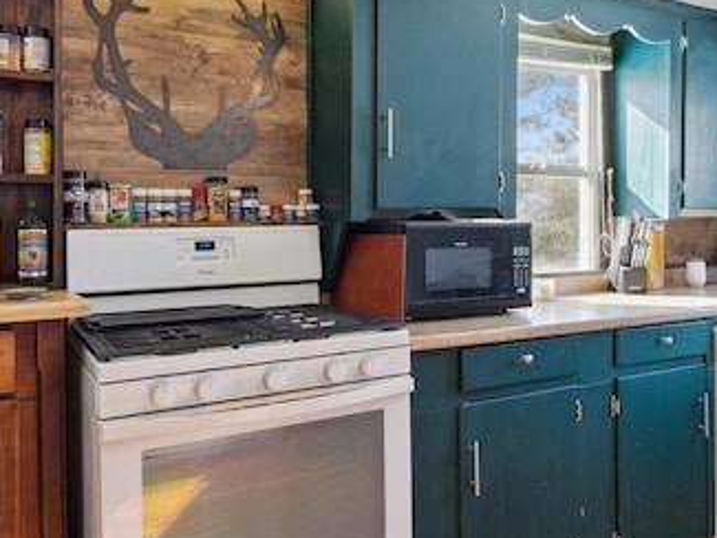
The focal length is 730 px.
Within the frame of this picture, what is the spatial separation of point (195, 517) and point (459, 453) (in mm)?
811

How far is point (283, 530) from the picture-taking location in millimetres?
1907

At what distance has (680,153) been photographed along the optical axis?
10.8 feet

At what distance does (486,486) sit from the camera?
2.24 metres

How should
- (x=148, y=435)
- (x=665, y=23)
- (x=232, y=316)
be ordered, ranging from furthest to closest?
(x=665, y=23) > (x=232, y=316) > (x=148, y=435)

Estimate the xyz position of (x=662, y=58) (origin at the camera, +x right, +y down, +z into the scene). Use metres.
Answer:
(1.40, -0.97, 3.24)

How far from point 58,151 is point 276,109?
775mm

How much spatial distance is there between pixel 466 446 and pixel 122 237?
4.10ft

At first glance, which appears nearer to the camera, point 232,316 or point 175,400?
point 175,400

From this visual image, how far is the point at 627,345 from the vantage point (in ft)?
8.30

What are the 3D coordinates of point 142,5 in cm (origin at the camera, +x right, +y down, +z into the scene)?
(-71, -87, 241)

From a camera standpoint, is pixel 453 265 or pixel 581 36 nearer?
pixel 453 265

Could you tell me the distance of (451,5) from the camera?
258 centimetres

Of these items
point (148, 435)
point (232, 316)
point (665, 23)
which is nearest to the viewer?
point (148, 435)

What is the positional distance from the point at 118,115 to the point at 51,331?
86 centimetres

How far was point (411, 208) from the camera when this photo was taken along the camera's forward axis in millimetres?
2543

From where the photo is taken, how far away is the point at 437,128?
8.42ft

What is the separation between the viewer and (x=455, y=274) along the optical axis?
2468 mm

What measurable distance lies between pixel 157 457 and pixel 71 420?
1.34 feet

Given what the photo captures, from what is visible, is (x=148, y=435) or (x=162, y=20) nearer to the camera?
(x=148, y=435)

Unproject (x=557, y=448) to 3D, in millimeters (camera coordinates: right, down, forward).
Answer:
(655, 588, 2377)

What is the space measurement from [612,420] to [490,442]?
1.75 ft

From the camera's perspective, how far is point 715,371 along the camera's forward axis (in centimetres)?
275
